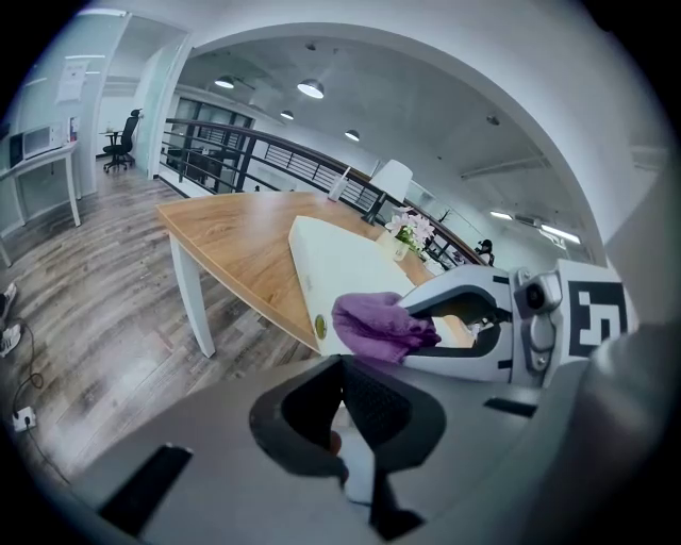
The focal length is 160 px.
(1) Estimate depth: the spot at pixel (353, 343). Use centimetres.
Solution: About 12.2 centimetres
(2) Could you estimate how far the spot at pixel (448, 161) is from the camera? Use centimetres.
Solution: About 360.4 centimetres
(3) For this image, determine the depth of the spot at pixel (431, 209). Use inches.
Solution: About 197.9 inches
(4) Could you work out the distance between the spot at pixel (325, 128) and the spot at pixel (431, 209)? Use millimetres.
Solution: About 4646 millimetres
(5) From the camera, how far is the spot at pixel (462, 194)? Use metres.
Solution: About 4.303 metres
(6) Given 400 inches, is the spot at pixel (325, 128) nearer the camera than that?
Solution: Yes
